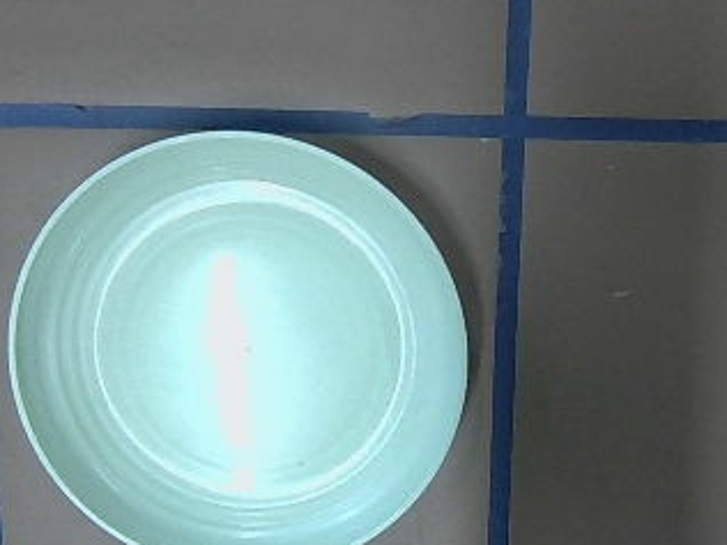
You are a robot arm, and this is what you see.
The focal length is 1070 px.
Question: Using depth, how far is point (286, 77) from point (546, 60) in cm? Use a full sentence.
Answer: Measured point to point, point (286, 77) and point (546, 60) are 11.4 centimeters apart.

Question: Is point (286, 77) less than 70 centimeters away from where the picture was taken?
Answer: yes

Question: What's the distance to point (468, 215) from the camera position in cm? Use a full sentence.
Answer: The z-distance from the camera to point (468, 215) is 47.8 centimeters.

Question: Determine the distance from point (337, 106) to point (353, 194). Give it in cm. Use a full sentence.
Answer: Between point (337, 106) and point (353, 194), the distance is 3.9 centimeters.

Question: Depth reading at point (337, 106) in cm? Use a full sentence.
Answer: Point (337, 106) has a depth from the camera of 47.7 centimeters.

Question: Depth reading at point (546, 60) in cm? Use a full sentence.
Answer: The distance from the camera to point (546, 60) comes out to 46.9 centimeters.

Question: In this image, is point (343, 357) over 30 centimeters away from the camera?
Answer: yes

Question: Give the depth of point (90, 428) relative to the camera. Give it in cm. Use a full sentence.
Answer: The camera is separated from point (90, 428) by 49.3 centimeters.

